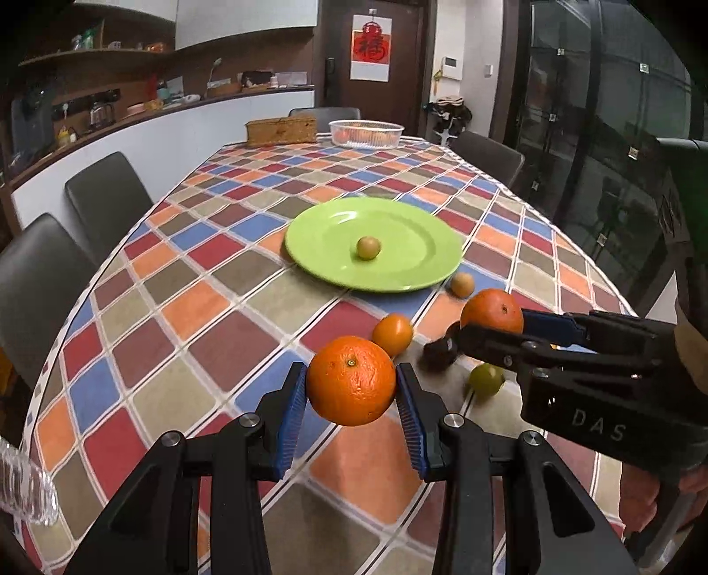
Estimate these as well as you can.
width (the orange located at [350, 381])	3.5 cm.
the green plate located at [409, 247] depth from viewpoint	32.9 cm.
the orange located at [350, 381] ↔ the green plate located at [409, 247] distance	26.2 cm.
